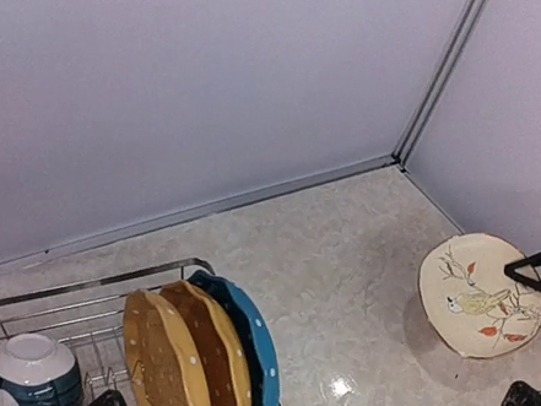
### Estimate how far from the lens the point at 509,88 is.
Depth: 29.1 in.

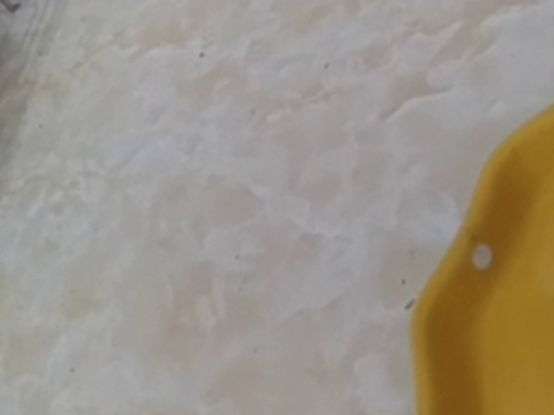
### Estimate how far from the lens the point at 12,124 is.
Depth: 17.5 in.

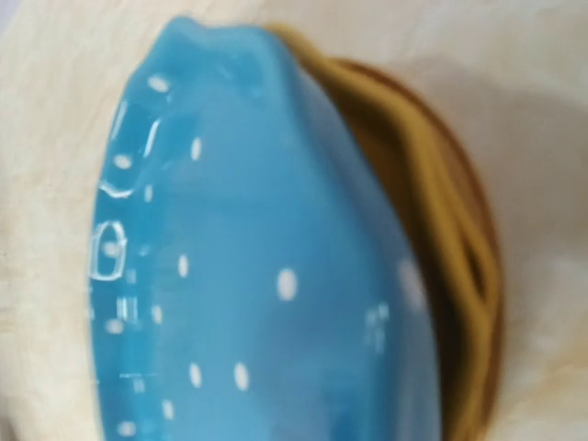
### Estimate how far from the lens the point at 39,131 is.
Depth: 15.4 in.

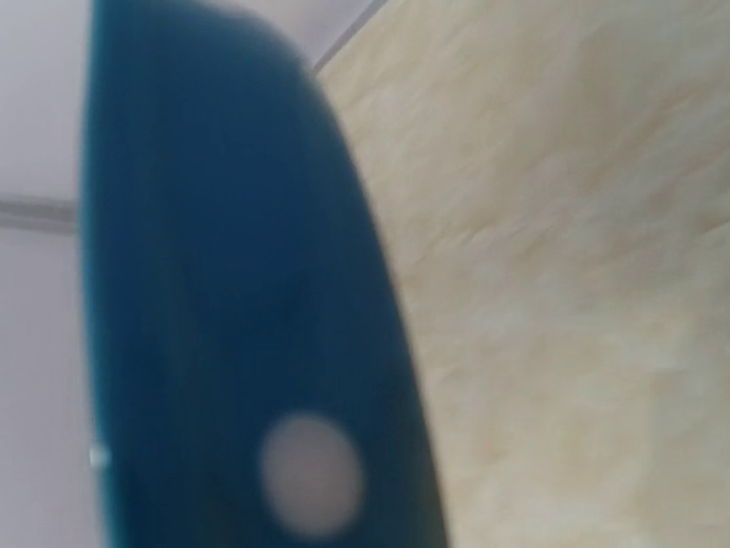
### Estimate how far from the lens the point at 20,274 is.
Depth: 34.8 in.

